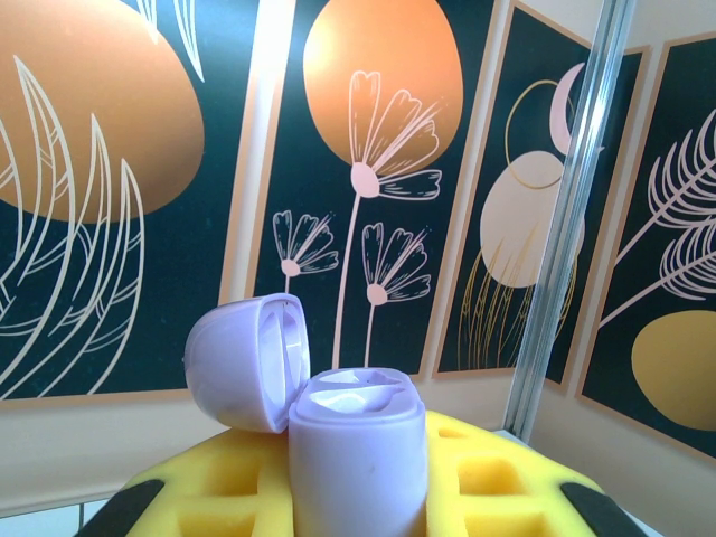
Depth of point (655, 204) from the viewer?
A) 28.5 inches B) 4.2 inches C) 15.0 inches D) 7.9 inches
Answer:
A
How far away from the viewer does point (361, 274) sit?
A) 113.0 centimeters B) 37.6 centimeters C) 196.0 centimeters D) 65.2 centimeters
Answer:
D
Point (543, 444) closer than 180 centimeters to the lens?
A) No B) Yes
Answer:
B
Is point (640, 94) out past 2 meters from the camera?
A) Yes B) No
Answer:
B
